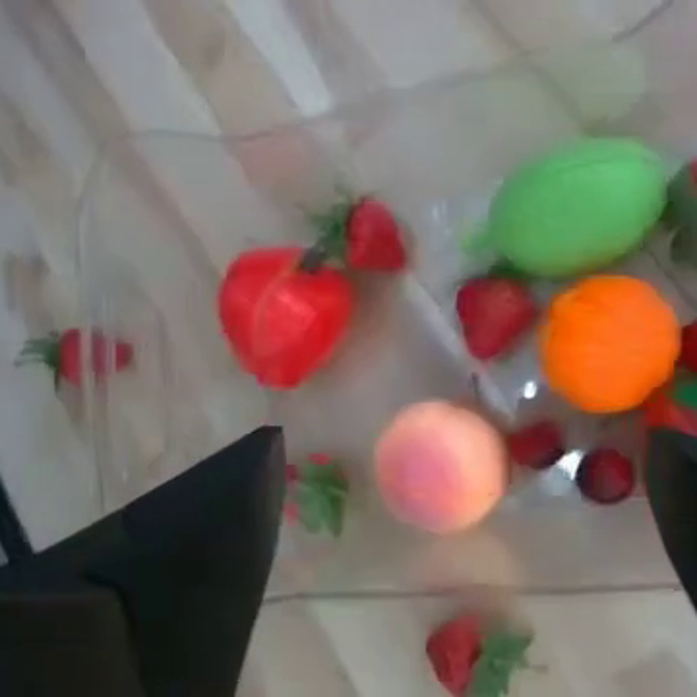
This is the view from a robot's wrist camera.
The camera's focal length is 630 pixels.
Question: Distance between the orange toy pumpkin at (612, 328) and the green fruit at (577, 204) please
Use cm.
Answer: 4.7 cm

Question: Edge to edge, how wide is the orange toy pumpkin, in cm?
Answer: 5.0 cm

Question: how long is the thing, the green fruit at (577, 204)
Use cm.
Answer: 7.1 cm

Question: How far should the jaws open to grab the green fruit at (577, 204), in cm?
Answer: 4.7 cm

